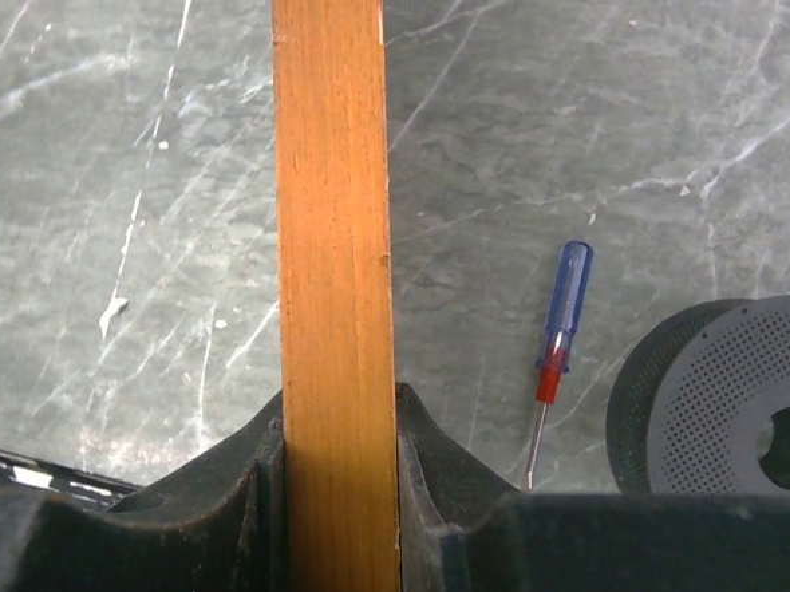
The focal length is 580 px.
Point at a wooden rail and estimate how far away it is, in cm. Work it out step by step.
Pixel: (335, 302)
Endpoints: (281, 322), (390, 319)
Apparent span = √((390 − 281)² + (322 − 319)²) = 109 px
True span ≈ 1.8 cm
Distance from the camera = focal length × true span / apparent span = 580 × 1.8 / 109 = 9.6 cm
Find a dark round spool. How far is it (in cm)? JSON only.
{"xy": [769, 395], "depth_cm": 37.0}
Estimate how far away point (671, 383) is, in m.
0.37
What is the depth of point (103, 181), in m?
0.44
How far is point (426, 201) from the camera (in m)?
0.44
